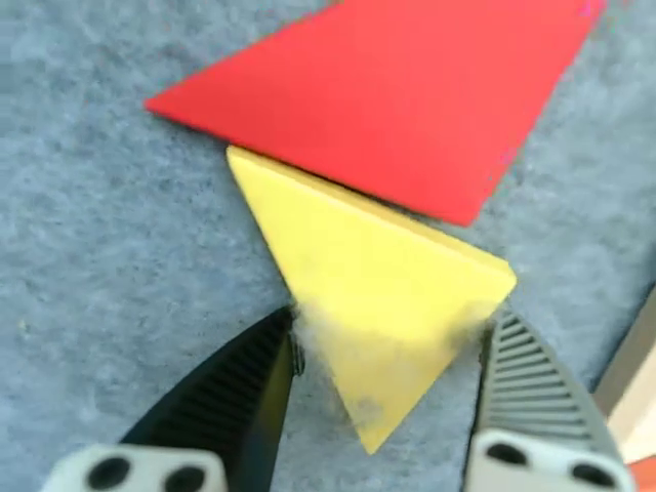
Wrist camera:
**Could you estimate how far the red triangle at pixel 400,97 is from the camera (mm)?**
Approximately 81 mm.

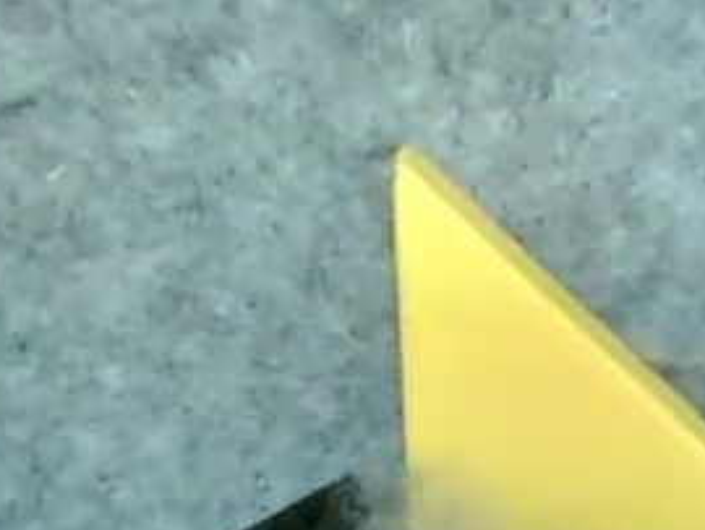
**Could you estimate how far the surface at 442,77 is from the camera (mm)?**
Approximately 95 mm.

